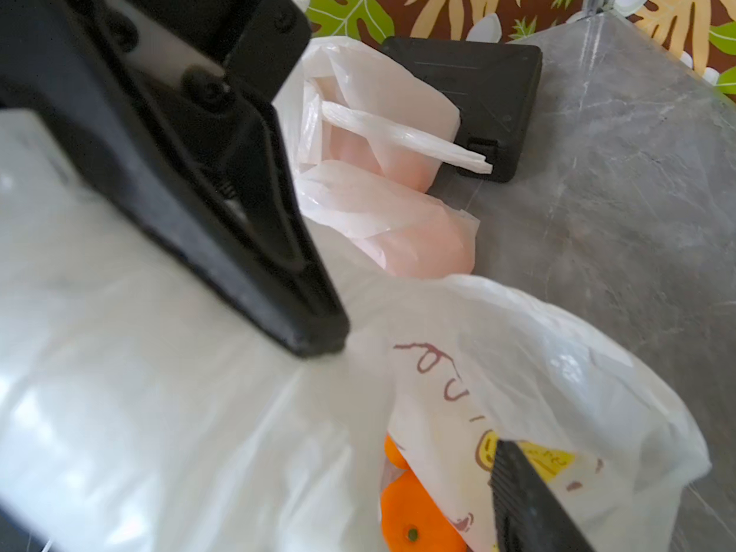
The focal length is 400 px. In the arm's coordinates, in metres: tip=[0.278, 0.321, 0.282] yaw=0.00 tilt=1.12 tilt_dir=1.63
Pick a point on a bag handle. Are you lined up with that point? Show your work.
Bag handle: pixel (364, 124)
Going straight down, the gripper lands at: (448, 531)
Error right in the picture ≈ -0.051 m
Error up in the picture ≈ 0.266 m
Picture right, in the arm's axes = (cos(yaw), sin(yaw)) = (cos(0.00), sin(0.00)) = (1.000, 0.000)
Picture up, in the arm's axes = (-sin(yaw), cos(yaw)) = (0.000, 1.000)
Move = error right × picture right + error up × picture up = -0.051 × (1.000, 0.000) + 0.266 × (0.000, 1.000) = (-0.051, 0.266) m
Goal = tip + move = (0.278, 0.321) + (-0.051, 0.266) = (0.227, 0.587) m
Length of the move = √((-0.051)² + 0.266²) = 0.271 m
Lined up (within 0.02 m)? 0.271 ≥ 0.02, so no
